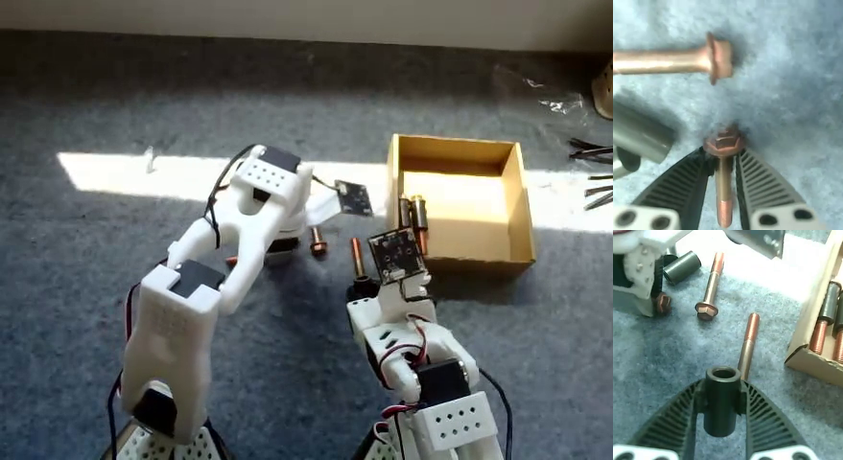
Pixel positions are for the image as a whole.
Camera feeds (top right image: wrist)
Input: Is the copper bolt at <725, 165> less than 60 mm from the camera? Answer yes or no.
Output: No.
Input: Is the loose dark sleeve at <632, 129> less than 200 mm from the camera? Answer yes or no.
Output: Yes.
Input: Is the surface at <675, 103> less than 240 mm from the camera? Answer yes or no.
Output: Yes.
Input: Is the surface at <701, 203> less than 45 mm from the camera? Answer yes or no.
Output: No.
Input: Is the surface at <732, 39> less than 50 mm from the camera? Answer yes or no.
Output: No.
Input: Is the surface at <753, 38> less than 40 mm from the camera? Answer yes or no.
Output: No.
